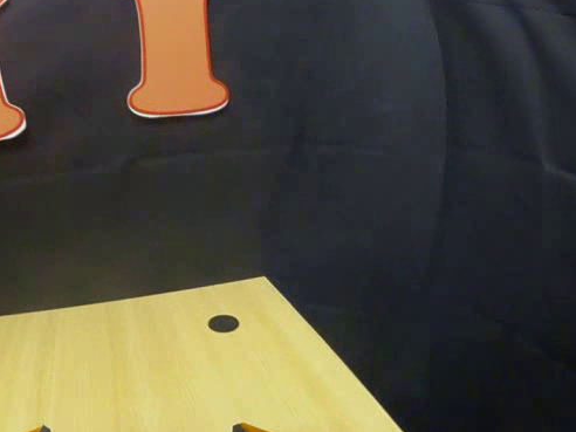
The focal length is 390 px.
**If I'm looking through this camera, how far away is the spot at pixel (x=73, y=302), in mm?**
606 mm.

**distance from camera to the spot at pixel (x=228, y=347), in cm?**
55.5 cm.

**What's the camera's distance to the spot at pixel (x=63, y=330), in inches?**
21.0 in.

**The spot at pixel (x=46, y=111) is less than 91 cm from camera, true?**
Yes.

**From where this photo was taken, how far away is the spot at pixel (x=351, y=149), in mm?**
759 mm.

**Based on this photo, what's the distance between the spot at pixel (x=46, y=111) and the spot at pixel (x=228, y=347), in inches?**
20.0 in.

